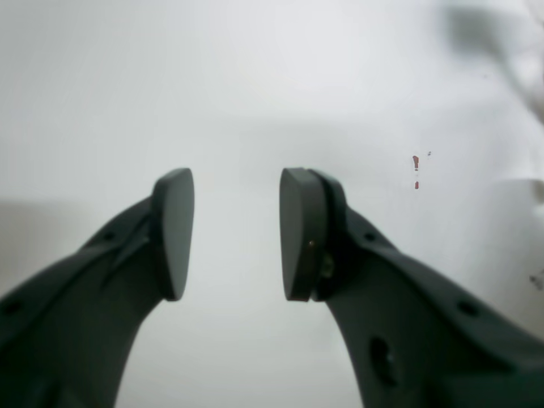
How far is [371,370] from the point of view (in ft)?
0.257

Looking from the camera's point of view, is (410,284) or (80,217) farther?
(80,217)

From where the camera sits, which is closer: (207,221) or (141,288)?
(141,288)

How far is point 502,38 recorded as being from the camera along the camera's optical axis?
22.9 centimetres

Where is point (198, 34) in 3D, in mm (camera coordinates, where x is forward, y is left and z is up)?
(205, 50, 115)

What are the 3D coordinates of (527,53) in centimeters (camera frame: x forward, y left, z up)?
(23.1, -17.9, 10.6)

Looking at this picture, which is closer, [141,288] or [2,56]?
[141,288]

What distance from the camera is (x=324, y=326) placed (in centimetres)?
21.6

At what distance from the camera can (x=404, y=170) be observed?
8.75 inches

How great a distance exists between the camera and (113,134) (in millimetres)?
200

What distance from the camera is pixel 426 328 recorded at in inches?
2.44

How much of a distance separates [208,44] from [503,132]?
0.704ft

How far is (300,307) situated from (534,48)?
24.7cm

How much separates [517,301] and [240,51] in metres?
0.262

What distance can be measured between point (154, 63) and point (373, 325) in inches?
8.08

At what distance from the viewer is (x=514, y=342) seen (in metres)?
0.054

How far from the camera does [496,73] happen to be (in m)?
0.229

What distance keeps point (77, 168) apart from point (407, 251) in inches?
9.19

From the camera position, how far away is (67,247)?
19.7 cm

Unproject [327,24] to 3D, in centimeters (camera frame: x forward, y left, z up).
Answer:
(21.5, -3.7, 12.3)

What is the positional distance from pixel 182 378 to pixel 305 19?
0.855ft
